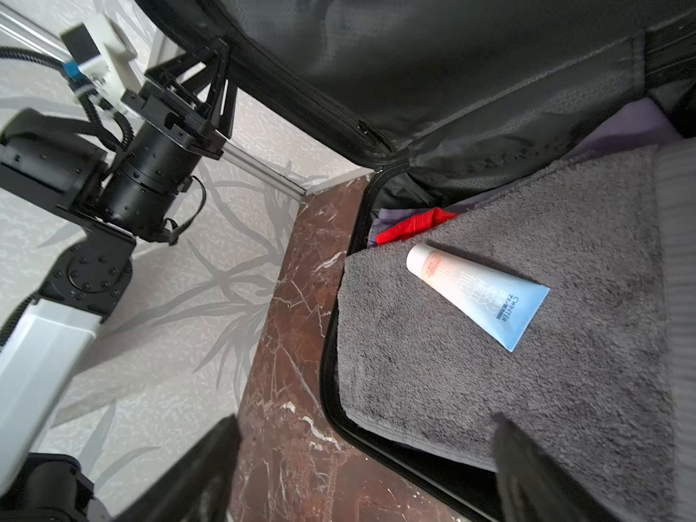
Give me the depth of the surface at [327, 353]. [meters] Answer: 0.373 m
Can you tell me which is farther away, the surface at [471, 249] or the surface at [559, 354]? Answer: The surface at [471, 249]
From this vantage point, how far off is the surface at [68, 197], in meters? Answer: 0.276 m
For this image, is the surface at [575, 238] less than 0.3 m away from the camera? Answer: Yes
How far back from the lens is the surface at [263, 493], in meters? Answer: 0.557 m
